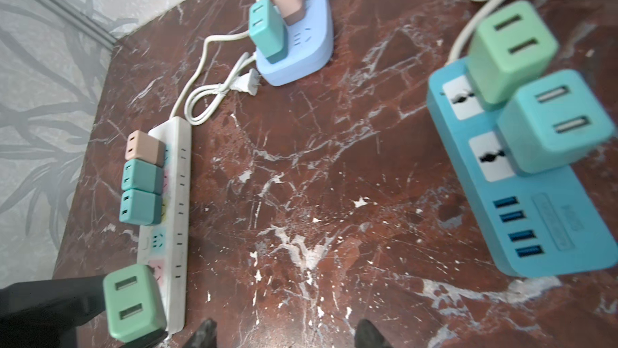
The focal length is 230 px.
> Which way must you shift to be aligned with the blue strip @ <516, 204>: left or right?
It's right for the blue strip @ <516, 204>.
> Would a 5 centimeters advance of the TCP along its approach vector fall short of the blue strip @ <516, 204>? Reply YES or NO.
YES
